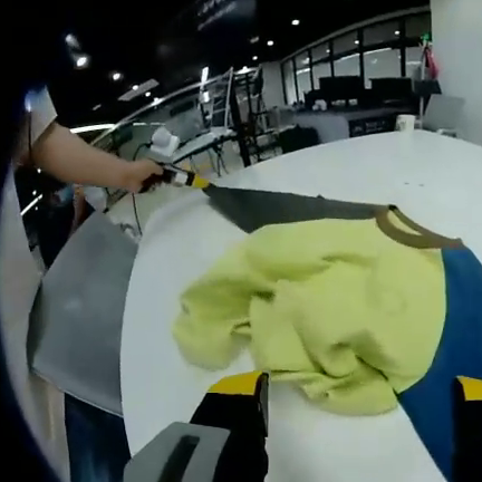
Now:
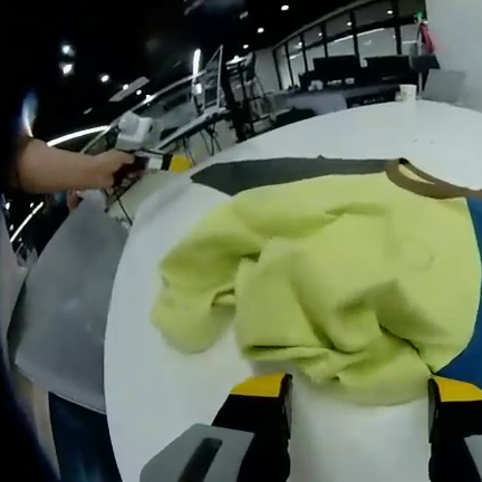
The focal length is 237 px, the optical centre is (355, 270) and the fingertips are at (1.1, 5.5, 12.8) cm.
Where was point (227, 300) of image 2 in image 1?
[243, 331]
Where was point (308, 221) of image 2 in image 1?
[308, 267]
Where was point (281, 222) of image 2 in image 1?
[286, 267]
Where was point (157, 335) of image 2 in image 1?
[177, 353]
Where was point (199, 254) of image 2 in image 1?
[216, 289]
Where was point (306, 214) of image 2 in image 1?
[307, 262]
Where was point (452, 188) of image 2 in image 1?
[432, 237]
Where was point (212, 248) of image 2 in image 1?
[229, 285]
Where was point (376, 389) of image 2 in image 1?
[356, 404]
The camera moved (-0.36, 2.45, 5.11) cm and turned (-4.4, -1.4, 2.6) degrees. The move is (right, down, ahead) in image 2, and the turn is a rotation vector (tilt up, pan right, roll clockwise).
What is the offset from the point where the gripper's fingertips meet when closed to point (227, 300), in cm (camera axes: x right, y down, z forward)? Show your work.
Match in image 1: (243, 331)
Lens distortion: noticeable, but triangulation still works here
Without the rotation = (243, 331) rotated by (4.4, 1.4, -2.6) degrees = (254, 316)
Disparity in x = 254 - 227 = 27 px
Pixels from centre = 254 - 355 = -101 px
Depth = (focal length * move right - pixels from centre * move ahead) / disparity = (237 * (-0.36) - (-101) * 5.11) / 27 = (-85.32 - (-516.11)) / 27 = 430.79 / 27 = 16.0 cm
Right of the camera: about -9.7 cm
Down from the camera: about 2.3 cm
From the fingertips = (right, down, depth) - fingertips = (-9.7, 2.3, 16.0) - (1.1, 5.5, 12.8) = (-10.8, -3.2, 3.2) cm
If I closed now, would that point be between the fingertips? no
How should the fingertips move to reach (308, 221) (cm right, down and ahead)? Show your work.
Match in image 1: (308, 267)
Lens distortion: small
Without the rotation = (308, 267) rotated by (4.4, 1.4, -2.6) degrees = (313, 251)
Disparity in y = 251 - 221 = 30 px
Pixels from centre = 251 - 270 = -19 px
Depth = (focal length * move down - pixels from centre * move ahead) / disparity = (237 * 2.45 - (-19) * 5.11) / 30 = (580.65 - (-97.09)) / 30 = 677.74 / 30 = 22.6 cm
Right of the camera: about -4.6 cm
Down from the camera: about -4.8 cm
From the fingertips = (right, down, depth) - fingertips = (-4.6, -4.8, 22.6) - (1.1, 5.5, 12.8) = (-5.7, -10.3, 9.8) cm
If I closed now, would that point be between the fingertips? no
